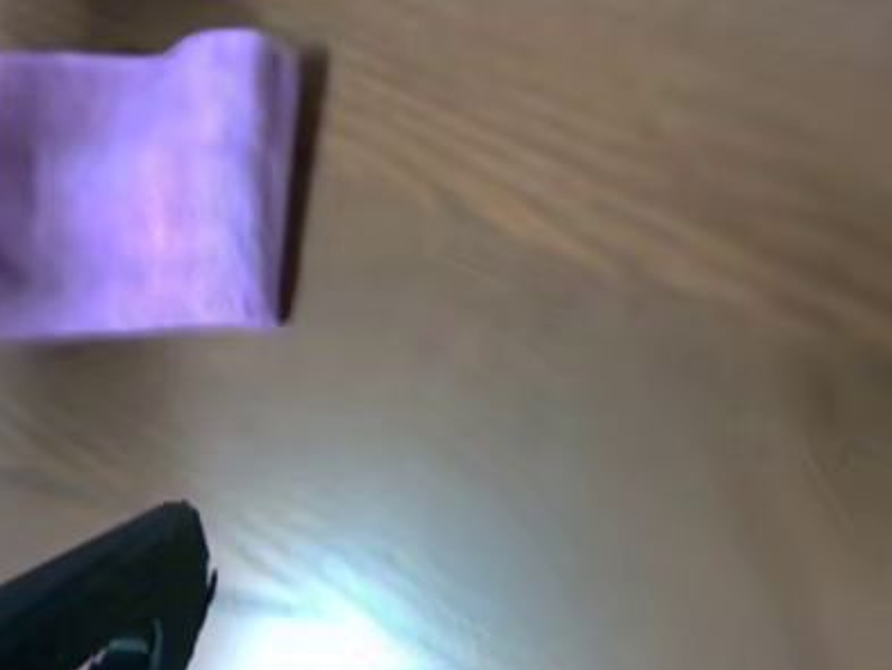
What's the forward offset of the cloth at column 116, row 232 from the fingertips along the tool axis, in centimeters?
About 24.0 cm.
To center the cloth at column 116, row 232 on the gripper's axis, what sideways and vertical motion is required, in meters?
It's 0.201 m left and 0.040 m down.
